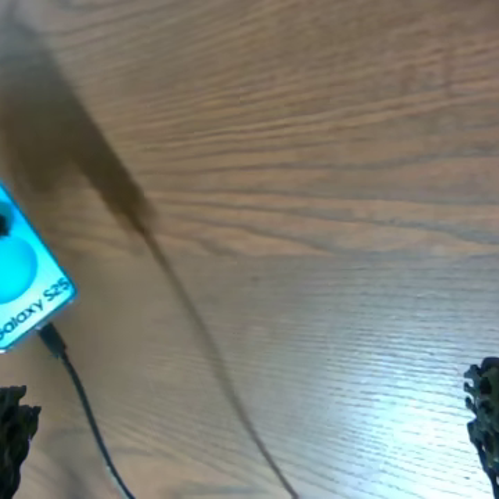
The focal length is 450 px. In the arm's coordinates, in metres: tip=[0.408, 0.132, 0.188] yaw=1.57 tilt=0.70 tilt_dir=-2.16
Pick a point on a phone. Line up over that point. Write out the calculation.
Phone: pixel (15, 286)
Going straight down, the gripper lands at: (431, 293)
Offset right in the image ≈ -0.255 m
Offset up in the image ≈ -0.008 m
Image right, in the arm's axes = (cos(yaw), sin(yaw)) = (cos(1.57), sin(1.57)) = (0.001, 1.000)
Image up, in the arm's axes = (-sin(yaw), cos(yaw)) = (-1.000, 0.001)
Move = offset right × image right + offset up × image up = -0.255 × (0.001, 1.000) + (-0.008) × (-1.000, 0.001) = (0.008, -0.255) m
New position = tip + move = (0.408, 0.132) + (0.008, -0.255) = (0.416, -0.123) m
Distance to move = √(0.008² + (-0.255)²) = 0.255 m
Lined up to begin with (within 0.02 m)? 0.255 ≥ 0.02, so no
